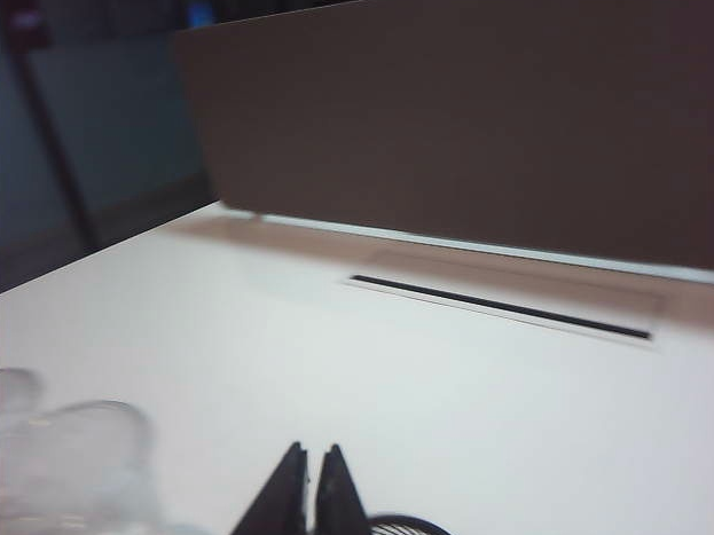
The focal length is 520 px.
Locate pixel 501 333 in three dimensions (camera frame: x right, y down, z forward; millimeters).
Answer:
(156, 72, 562)

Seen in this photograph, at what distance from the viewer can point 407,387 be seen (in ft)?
1.648

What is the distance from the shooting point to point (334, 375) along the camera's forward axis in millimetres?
537

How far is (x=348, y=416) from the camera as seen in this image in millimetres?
478

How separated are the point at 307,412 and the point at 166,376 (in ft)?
0.601

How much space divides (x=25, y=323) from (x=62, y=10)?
2640 millimetres

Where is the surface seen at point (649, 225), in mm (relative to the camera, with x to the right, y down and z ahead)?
(337, -49, 599)

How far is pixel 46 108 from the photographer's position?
273.2cm

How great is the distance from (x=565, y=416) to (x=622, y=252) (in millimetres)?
283

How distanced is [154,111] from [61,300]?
8.819ft

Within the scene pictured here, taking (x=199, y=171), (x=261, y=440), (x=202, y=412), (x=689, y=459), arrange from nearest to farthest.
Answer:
1. (x=689, y=459)
2. (x=261, y=440)
3. (x=202, y=412)
4. (x=199, y=171)

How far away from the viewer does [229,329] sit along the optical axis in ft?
2.139

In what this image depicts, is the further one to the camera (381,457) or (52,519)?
(381,457)

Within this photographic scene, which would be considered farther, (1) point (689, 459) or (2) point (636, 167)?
(2) point (636, 167)

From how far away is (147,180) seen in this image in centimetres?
321.7

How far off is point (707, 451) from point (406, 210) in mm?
494

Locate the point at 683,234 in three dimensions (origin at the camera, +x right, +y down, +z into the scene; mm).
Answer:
(368, -37, 583)

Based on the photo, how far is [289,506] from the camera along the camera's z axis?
0.082m

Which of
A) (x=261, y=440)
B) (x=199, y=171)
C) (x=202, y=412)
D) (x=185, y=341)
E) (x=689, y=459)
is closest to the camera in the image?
(x=689, y=459)

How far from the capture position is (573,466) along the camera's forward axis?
0.395m

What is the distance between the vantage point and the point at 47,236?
112.09 inches

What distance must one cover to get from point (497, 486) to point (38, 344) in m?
0.598

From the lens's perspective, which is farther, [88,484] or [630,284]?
[630,284]
